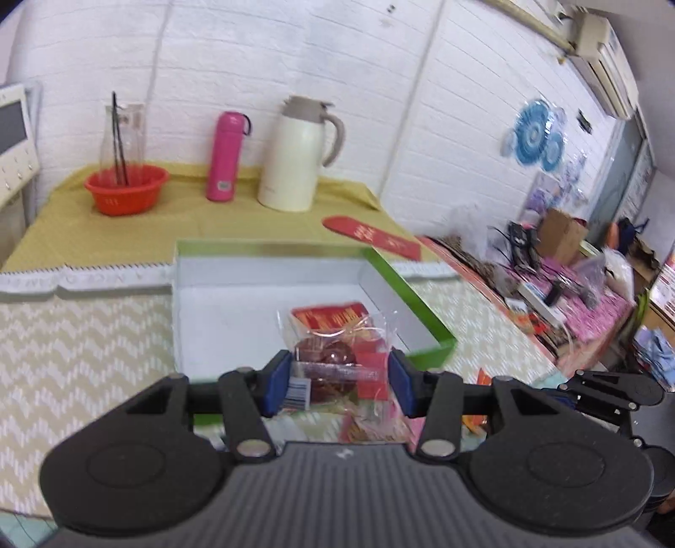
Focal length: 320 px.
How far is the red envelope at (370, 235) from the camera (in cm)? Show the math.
Actual span ≈ 23.1 cm
Edge pixels: (325, 218), (421, 255)
Span in pixels = sqrt((421 - 325)^2 + (255 - 218)^2) = 103 px
Distance from the camera = focal length * actual span / span in pixels = 320 * 23.1 / 103 = 71.8 cm
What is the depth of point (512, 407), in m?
0.073
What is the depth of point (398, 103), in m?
0.773
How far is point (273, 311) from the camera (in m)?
0.390
